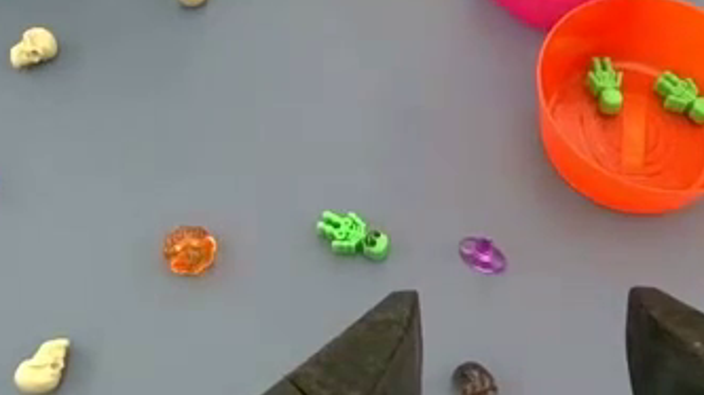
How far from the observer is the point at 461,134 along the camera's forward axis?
361 mm

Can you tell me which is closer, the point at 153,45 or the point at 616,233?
the point at 616,233

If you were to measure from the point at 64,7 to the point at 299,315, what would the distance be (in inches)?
8.90

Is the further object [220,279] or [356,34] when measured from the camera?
[356,34]

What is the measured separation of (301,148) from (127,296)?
0.354ft

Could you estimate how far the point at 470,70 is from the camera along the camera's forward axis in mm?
379

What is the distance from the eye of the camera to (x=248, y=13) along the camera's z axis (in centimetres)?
40.3

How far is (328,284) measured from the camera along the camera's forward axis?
1.073ft

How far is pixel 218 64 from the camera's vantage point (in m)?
0.388

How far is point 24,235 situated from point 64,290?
36 millimetres

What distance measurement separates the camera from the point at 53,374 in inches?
12.08

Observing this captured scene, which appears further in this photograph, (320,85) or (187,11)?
(187,11)

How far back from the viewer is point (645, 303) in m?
0.093

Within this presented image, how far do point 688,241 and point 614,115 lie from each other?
7.9 cm

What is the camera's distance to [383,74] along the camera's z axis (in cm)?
38.0

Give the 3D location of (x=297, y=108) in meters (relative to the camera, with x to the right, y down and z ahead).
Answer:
(-0.027, -0.047, 0.372)

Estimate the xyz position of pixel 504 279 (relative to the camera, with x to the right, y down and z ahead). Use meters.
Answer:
(0.074, 0.040, 0.323)
